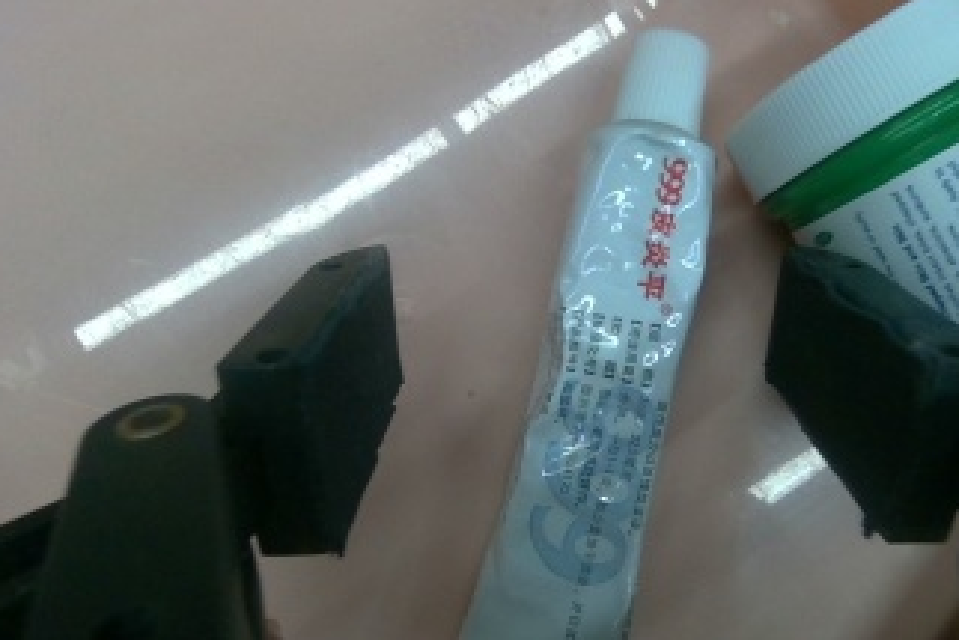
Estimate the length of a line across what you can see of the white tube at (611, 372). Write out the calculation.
True size: about 2.1 cm
Edges: (542, 354), (671, 389)
Apparent size = sqrt((671 - 542)^2 + (389 - 354)^2) = 134 px
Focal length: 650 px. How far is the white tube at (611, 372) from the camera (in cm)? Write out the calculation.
Depth = focal length * true size / apparent size = 650 * 2.1 / 134 = 10.2 cm
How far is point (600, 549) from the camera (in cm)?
9.8
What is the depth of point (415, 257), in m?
0.114
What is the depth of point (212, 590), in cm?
4.8
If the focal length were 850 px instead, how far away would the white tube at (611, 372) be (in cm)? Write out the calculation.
Depth = focal length * true size / apparent size = 850 * 2.1 / 134 = 13.3 cm
